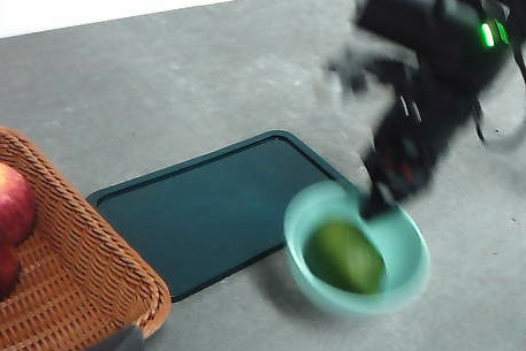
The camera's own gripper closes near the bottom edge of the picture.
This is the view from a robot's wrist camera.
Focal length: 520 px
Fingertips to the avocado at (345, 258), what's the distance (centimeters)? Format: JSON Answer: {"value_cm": 33}
